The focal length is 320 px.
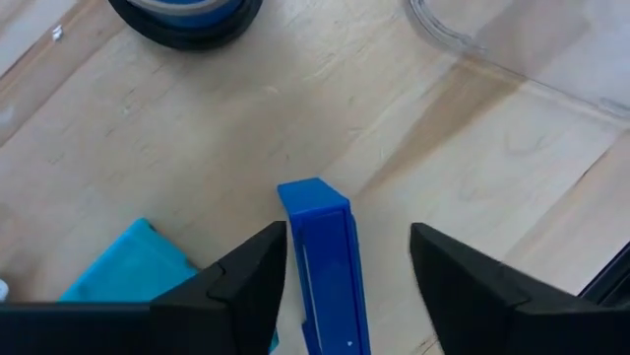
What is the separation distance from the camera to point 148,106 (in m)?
0.088

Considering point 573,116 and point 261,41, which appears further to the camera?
point 573,116

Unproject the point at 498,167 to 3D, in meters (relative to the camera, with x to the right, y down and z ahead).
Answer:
(0.066, -0.005, 0.115)

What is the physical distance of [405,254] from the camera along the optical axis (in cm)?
11.6

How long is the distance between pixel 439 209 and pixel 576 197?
0.197ft

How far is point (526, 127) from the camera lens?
4.45 inches

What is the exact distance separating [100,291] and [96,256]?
0.016 m

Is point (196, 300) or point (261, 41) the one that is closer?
point (196, 300)

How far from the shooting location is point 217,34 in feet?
0.285

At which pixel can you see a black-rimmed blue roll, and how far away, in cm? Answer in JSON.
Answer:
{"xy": [187, 15], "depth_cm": 8.3}

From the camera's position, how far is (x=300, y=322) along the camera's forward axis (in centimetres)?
11.4

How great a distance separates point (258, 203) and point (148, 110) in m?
0.041

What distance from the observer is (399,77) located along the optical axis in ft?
0.328

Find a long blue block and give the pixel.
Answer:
(325, 266)

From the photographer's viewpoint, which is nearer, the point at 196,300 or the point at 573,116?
the point at 196,300

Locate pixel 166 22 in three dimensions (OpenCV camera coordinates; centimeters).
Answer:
(-4.0, -4.2, 8.4)

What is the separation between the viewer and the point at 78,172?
88mm

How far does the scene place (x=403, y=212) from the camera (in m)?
0.112

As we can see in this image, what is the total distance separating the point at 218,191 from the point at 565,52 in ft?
0.413
